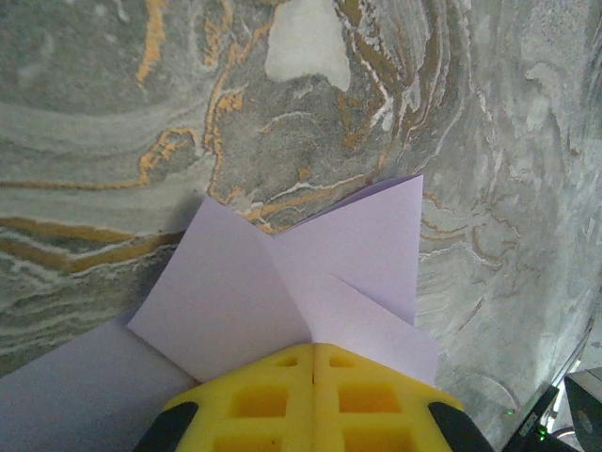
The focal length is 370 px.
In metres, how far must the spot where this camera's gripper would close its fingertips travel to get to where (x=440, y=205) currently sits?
0.065

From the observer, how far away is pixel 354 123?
8.1 centimetres

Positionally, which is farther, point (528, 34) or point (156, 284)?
point (528, 34)

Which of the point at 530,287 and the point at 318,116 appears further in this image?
the point at 530,287

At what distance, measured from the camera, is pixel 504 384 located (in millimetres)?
266

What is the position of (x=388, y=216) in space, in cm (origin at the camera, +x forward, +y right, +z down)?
(9.9, 2.2, -0.3)

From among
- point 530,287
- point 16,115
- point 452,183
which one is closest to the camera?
point 16,115

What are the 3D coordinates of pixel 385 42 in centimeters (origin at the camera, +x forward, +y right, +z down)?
(8.1, 1.7, -4.0)

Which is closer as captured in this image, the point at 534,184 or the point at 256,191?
the point at 256,191

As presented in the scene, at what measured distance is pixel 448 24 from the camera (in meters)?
0.094

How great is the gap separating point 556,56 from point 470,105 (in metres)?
0.074

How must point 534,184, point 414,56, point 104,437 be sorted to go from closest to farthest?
1. point 104,437
2. point 414,56
3. point 534,184

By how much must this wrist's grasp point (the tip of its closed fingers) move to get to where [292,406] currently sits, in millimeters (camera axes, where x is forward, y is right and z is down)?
(-30, -4, -4)

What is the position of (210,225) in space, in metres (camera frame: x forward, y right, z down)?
(0.064, -0.017, 0.000)

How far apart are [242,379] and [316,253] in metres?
0.031

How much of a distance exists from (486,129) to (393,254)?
0.195ft

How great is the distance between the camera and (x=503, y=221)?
165 mm

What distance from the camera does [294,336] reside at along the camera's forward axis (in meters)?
0.093

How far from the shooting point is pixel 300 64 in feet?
0.220

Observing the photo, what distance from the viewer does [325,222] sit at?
0.275 feet

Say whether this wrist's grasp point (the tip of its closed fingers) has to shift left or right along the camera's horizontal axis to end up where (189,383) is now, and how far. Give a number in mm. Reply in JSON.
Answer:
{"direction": "left", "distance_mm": 25}

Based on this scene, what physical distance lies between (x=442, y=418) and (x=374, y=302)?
0.166 feet

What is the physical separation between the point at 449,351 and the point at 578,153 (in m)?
0.153

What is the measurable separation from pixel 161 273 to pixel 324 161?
1.55 inches

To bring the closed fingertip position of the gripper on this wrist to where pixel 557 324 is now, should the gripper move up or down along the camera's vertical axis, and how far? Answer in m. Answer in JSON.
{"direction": "down", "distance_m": 0.058}

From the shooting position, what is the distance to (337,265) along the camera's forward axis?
0.307ft

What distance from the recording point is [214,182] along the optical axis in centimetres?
6.2
